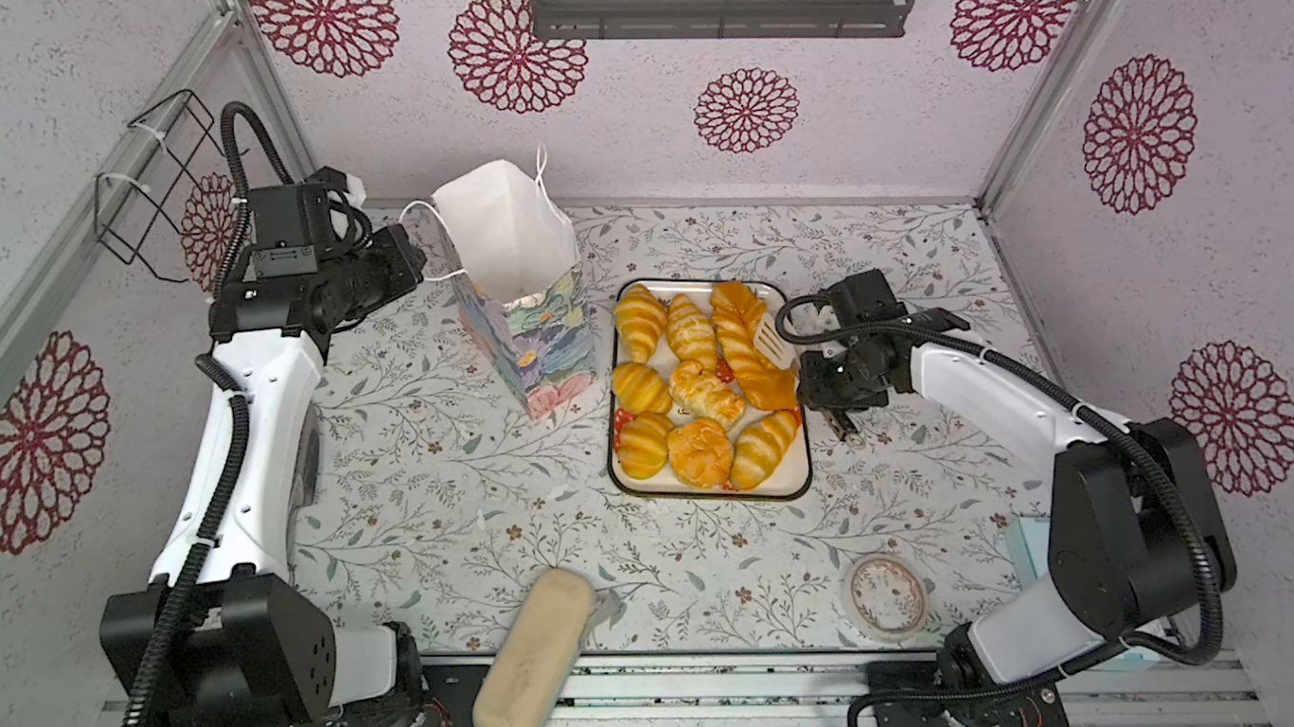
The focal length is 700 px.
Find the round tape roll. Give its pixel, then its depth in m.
(885, 596), 0.834 m
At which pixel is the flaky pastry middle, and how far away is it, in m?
(704, 394), 0.953 m
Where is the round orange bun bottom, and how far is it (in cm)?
(700, 452), 89.2 cm
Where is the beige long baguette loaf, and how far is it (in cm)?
(543, 629), 78.2 cm
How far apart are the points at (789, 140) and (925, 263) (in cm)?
30.2
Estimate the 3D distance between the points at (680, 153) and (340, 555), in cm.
78.9
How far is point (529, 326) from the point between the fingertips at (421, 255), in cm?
14.6
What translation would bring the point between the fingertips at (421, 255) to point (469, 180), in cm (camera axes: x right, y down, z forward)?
3.0, -9.8, 10.7
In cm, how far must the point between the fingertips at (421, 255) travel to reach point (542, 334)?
17.0
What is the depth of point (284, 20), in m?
1.011
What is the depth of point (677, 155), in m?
1.219
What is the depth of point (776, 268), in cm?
116.2
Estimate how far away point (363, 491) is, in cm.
91.5
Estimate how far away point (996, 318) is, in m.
1.094
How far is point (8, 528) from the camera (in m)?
0.645
